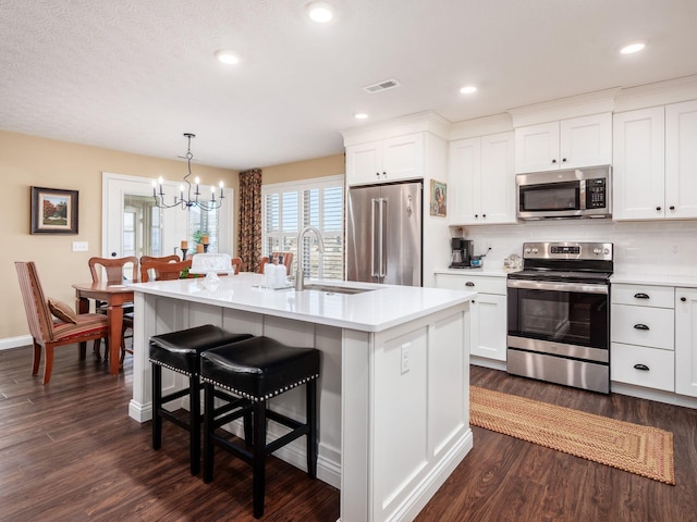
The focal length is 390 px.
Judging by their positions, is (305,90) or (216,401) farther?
(305,90)

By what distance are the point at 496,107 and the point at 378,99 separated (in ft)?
3.70

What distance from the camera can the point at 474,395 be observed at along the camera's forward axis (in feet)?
10.2

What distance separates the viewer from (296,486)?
1.91m

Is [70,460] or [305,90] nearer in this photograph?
[70,460]

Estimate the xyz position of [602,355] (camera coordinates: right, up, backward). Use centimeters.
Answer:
(202, -75, -312)

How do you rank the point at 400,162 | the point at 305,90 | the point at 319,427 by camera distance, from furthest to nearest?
the point at 400,162, the point at 305,90, the point at 319,427

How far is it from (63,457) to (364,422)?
183 cm

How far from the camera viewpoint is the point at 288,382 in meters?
1.75

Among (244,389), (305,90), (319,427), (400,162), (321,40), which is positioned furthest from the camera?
(400,162)

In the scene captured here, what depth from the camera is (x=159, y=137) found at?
15.1 ft

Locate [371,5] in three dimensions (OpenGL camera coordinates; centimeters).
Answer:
(13, 137, -211)

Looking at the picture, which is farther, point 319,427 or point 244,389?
point 319,427

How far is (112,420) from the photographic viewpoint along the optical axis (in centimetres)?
261

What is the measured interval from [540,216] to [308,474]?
2.96m

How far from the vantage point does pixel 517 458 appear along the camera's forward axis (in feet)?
7.24

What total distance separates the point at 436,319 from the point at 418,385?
1.06ft

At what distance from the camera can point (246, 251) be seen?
659 cm

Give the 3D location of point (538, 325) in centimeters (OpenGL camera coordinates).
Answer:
(165, -56, -341)

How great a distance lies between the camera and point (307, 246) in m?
5.78

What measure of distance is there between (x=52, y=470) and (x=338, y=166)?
4443mm

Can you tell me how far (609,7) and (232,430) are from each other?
10.6 feet

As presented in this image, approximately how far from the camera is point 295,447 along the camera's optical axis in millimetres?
2104
